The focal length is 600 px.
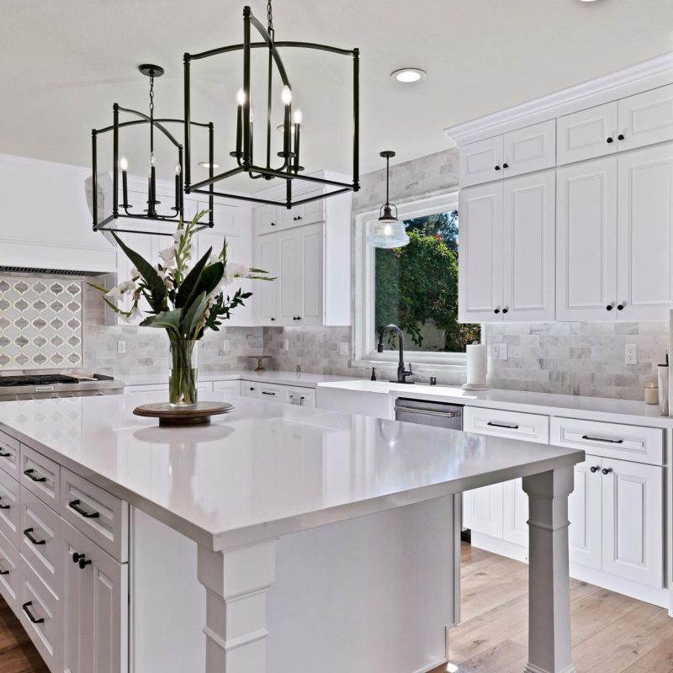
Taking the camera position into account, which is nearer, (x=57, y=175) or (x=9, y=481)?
(x=9, y=481)

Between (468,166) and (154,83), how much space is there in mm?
1877

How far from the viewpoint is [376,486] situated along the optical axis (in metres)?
1.34

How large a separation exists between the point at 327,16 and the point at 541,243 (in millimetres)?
1659

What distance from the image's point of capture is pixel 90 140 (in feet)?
12.9

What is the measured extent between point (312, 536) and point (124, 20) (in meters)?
2.15

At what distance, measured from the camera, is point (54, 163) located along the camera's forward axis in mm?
4449

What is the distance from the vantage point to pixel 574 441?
2922 millimetres

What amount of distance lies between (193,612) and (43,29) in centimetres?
240

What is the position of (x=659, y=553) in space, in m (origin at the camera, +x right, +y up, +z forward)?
(1.41, -0.95, 2.63)

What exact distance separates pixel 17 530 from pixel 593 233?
2.95 metres

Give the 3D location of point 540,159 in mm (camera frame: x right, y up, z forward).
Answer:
(1123, 975, 3311)

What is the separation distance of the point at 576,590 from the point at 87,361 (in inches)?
158

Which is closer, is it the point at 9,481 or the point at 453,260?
the point at 9,481

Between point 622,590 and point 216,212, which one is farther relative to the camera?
point 216,212

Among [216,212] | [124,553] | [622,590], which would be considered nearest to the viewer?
[124,553]

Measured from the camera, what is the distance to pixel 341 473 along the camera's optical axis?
58.2 inches

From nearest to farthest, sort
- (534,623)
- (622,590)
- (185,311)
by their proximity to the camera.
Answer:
(534,623), (185,311), (622,590)

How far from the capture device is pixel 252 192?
5508 millimetres

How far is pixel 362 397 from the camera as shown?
13.1 ft

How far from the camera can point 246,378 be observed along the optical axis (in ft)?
16.8

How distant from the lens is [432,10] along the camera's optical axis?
94.1 inches

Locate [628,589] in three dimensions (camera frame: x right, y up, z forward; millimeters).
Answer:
(1356, -1173, 2789)
